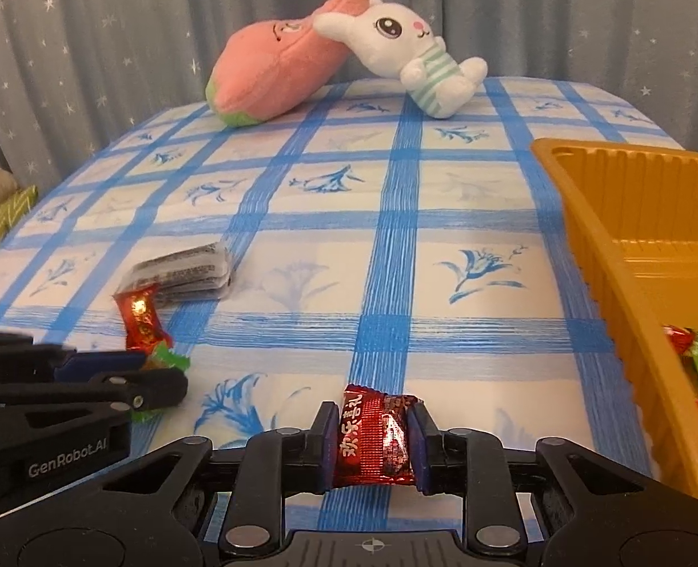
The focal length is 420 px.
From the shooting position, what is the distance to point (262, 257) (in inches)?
11.35

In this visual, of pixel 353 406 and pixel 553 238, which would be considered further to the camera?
pixel 553 238

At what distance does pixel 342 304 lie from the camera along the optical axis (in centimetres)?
24.3

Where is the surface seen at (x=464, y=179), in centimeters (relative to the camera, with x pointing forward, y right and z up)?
(33.2, 9.2, 8.5)

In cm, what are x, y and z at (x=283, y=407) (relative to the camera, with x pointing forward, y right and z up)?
(19.5, -3.1, -5.8)

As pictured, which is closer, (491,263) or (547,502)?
(547,502)

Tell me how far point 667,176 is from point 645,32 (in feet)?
1.81

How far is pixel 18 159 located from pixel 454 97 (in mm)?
1096

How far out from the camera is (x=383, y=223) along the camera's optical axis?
0.30 metres

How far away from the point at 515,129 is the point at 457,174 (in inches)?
5.37

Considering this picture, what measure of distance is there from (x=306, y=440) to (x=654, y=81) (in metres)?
0.83

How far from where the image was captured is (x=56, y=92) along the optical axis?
717mm

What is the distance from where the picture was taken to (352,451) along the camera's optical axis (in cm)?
12.2

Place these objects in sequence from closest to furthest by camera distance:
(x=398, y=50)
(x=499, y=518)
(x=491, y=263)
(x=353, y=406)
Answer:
(x=499, y=518) → (x=353, y=406) → (x=491, y=263) → (x=398, y=50)

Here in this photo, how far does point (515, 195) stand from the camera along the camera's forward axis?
30.7cm

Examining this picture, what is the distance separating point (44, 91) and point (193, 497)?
1077 millimetres

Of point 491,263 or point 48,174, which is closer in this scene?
point 491,263

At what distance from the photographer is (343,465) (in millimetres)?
118

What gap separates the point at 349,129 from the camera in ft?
1.49

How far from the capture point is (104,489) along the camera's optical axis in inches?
2.46

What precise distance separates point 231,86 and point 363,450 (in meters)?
0.43

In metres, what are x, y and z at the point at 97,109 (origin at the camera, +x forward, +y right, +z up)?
(0.768, -0.552, 0.388)

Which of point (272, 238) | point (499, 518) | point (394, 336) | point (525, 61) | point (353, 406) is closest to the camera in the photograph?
point (499, 518)
